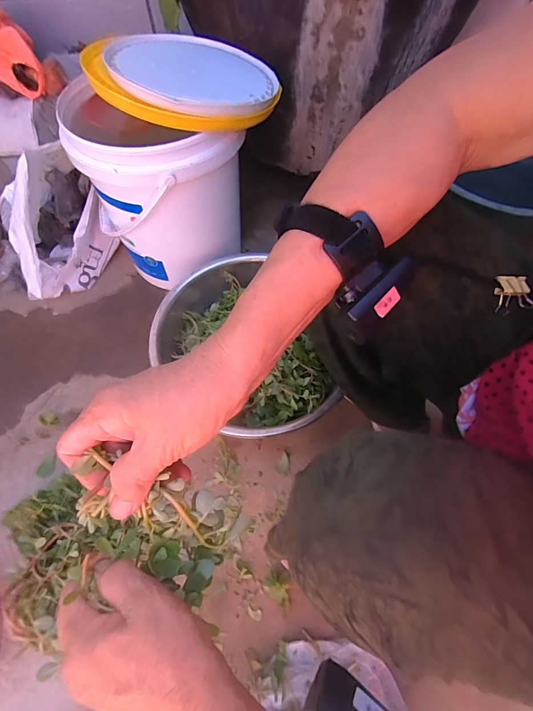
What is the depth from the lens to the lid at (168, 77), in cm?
56.7
